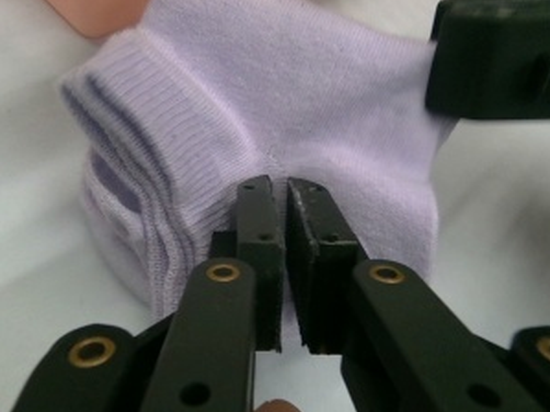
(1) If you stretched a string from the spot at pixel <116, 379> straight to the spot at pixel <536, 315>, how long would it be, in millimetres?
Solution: Close to 167 millimetres.
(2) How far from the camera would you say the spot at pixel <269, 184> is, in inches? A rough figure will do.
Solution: Its depth is about 4 inches.
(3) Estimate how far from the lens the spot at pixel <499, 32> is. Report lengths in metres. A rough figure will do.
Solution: About 0.08 metres.
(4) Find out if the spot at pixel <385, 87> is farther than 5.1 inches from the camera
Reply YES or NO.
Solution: NO
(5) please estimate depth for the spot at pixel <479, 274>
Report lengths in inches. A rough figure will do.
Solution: Approximately 6 inches.
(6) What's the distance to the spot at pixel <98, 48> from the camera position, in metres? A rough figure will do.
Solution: Somewhere near 0.12 metres.
